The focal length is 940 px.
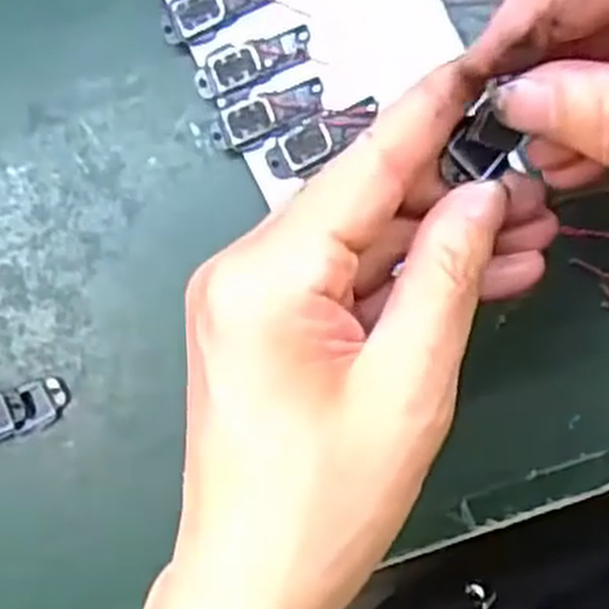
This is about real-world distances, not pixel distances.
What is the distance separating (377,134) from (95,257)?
0.146 metres

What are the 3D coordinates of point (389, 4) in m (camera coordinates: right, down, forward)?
(0.028, -0.098, 0.313)

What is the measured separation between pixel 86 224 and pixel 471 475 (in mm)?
159

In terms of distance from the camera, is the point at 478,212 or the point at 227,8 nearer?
the point at 478,212

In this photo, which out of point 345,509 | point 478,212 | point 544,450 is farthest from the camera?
point 544,450

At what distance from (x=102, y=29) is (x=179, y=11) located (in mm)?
29

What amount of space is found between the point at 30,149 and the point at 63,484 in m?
0.118

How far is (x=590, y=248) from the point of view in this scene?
307 mm

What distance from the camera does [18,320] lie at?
33.4cm

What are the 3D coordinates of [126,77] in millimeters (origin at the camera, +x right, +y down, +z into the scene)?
(-61, -78, 328)

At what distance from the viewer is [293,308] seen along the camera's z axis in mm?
204

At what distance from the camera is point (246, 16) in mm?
316

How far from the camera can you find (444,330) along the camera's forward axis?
219mm

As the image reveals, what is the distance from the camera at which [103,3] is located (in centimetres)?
32.6

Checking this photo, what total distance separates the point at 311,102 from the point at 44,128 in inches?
3.74

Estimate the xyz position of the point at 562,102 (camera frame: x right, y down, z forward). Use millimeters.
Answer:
(59, -46, 217)

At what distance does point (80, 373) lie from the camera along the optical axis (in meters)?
0.330

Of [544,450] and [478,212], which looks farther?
[544,450]

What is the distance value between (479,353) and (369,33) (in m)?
0.112

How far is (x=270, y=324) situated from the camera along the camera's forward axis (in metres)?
0.203

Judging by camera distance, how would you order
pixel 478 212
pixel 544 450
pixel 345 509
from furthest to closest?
1. pixel 544 450
2. pixel 478 212
3. pixel 345 509

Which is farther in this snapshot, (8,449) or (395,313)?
(8,449)

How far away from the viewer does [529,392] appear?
316 mm
